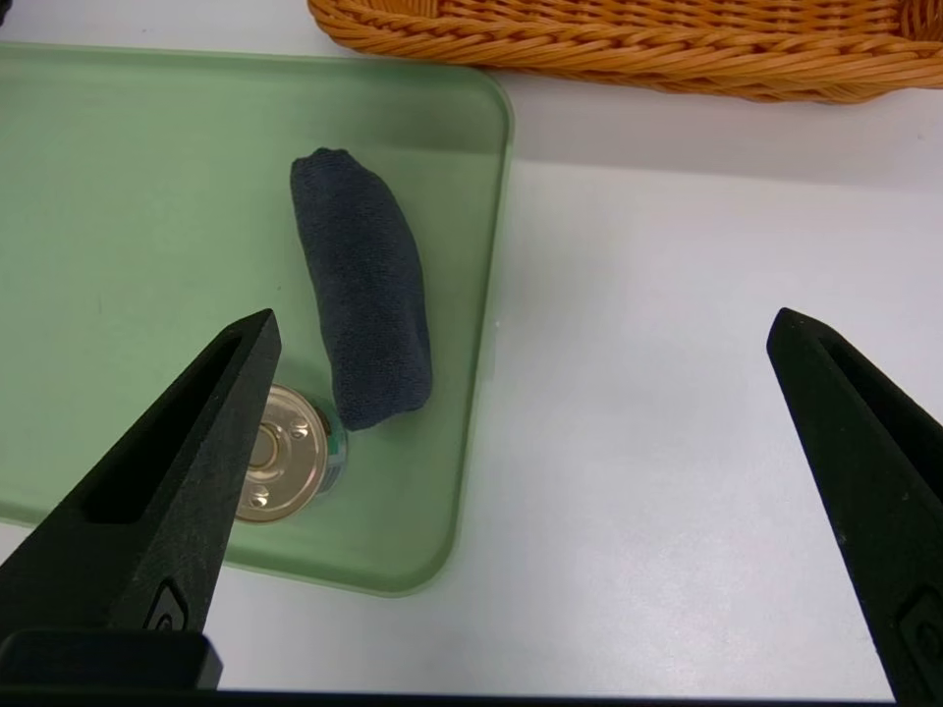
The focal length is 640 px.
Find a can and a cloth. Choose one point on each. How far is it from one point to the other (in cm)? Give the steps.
Can: at (291, 462), depth ≈ 29.5 cm
Cloth: at (364, 285), depth ≈ 27.8 cm
Offset across the image ≈ 8.8 cm
Depth offset = 29.5 − 27.8 = 1.7 cm
Straight-line distance = √(offset across the image² + depth offset²) = √(8.8² + 1.7²) = 9.0 cm
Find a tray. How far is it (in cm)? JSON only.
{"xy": [29, 244], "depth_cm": 36.4}
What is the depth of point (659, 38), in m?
0.23
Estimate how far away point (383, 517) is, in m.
0.32
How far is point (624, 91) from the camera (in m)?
0.33
